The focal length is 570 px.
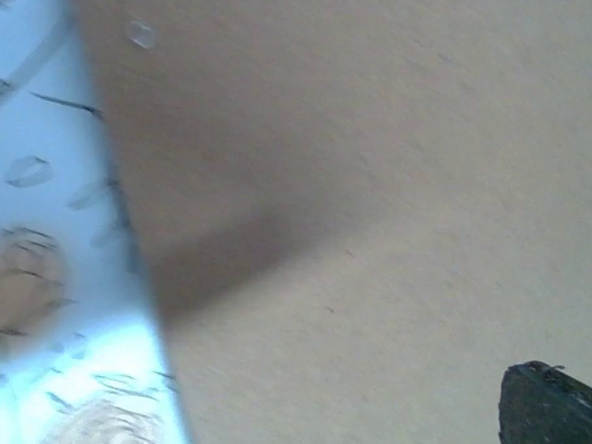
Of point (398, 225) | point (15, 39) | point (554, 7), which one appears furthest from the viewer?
point (554, 7)

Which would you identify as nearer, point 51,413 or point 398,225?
point 51,413

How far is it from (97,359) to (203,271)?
0.027m

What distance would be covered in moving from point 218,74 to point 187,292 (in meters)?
0.045

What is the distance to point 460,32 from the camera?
14.9cm

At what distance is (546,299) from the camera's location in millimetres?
187

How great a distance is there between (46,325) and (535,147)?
0.466 feet

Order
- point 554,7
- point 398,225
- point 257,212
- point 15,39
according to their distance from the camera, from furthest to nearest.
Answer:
point 554,7, point 398,225, point 257,212, point 15,39

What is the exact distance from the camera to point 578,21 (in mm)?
177

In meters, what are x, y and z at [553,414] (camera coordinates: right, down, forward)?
(0.035, 0.026, 0.085)

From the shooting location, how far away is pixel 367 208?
0.458ft

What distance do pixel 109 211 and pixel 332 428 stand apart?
0.079 m

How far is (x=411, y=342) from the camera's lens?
155 mm

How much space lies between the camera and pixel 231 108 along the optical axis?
0.375 ft

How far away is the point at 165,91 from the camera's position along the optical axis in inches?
4.16

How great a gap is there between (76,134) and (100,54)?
15 millimetres

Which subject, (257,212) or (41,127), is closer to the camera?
(41,127)

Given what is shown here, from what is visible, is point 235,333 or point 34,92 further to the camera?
point 235,333

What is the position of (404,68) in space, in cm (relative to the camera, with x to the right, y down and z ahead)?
(2.6, -3.7, 14.0)

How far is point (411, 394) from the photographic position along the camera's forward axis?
0.518ft

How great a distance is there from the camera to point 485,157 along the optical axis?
162 millimetres

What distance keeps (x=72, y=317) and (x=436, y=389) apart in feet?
0.341

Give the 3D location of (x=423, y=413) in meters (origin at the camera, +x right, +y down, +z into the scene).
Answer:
(0.034, 0.051, 0.162)
